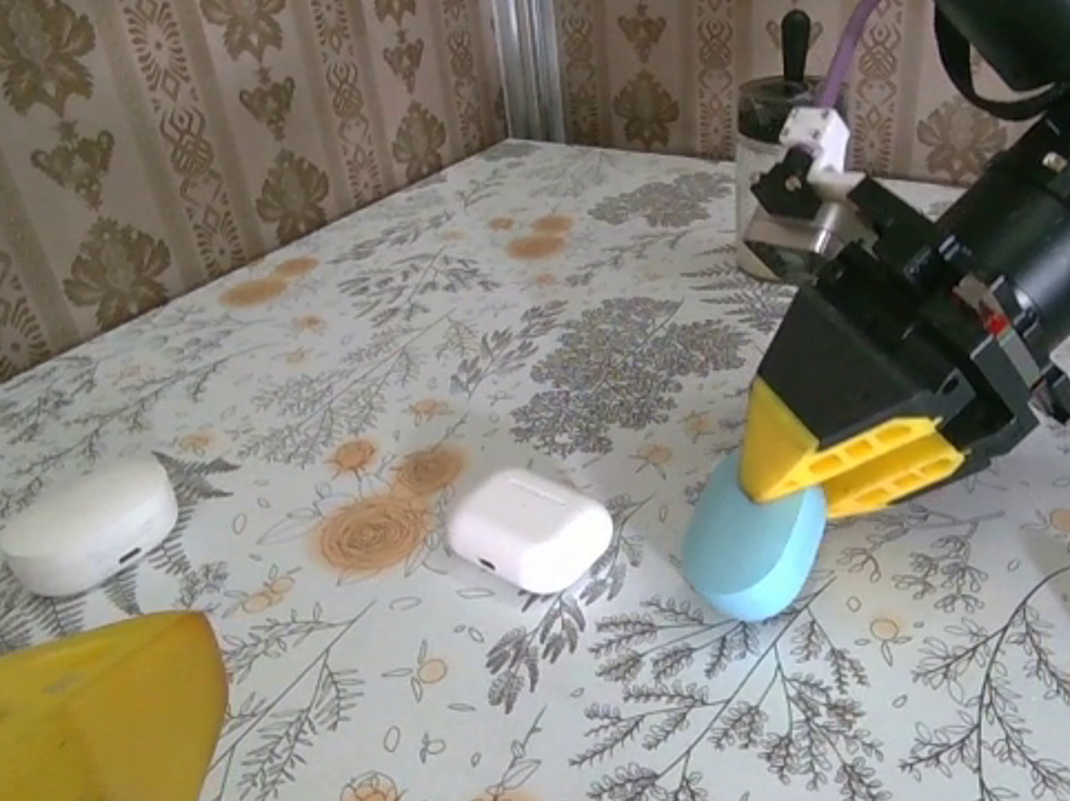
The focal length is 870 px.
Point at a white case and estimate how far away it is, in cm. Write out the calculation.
Position in the image: (522, 524)
Endpoints: (503, 578), (554, 483)
Size in the image = sqrt((554 - 503)**2 + (578 - 483)**2) = 108 px
Real size ~ 4.0 cm
Distance = focal length * real size / size in the image = 870 * 4.0 / 108 = 32.2 cm
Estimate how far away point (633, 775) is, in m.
0.24
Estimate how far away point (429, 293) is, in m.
0.53
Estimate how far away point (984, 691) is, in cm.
26.2
